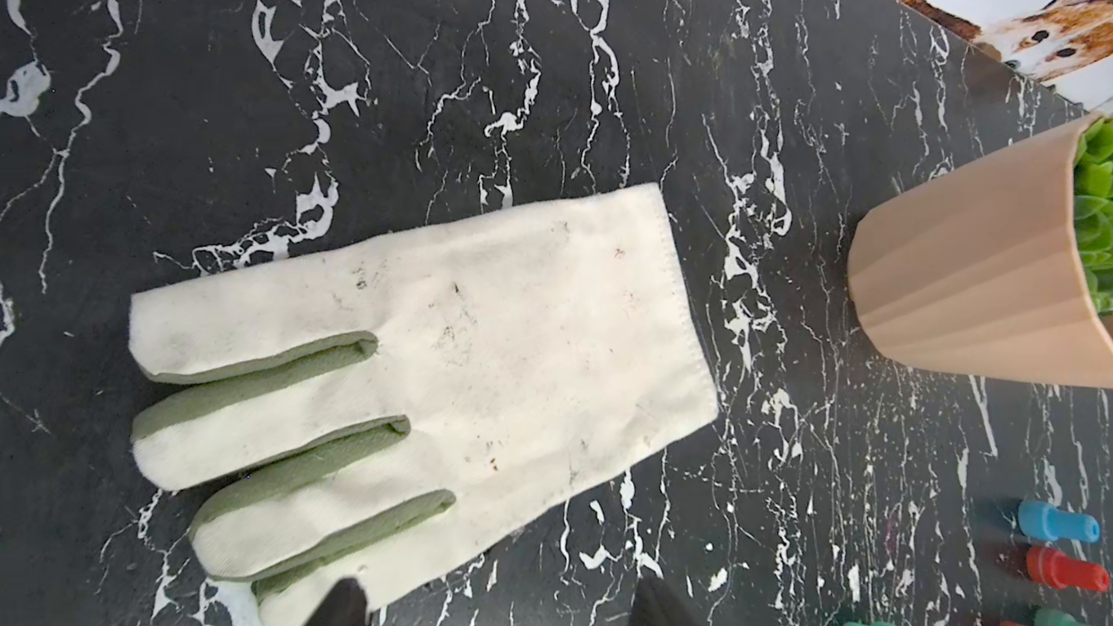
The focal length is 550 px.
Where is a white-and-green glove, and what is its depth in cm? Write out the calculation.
Pixel: (459, 363)
Endpoints: (153, 482), (696, 333)
Size in pixels = √((696 − 153)² + (482 − 333)²) = 563 px
Real size ≈ 25.6 cm
Depth = focal length × real size / size in pixels = 550 × 25.6 / 563 = 25.0 cm
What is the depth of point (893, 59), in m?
0.436
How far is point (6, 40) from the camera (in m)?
0.197
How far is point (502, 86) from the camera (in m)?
0.281
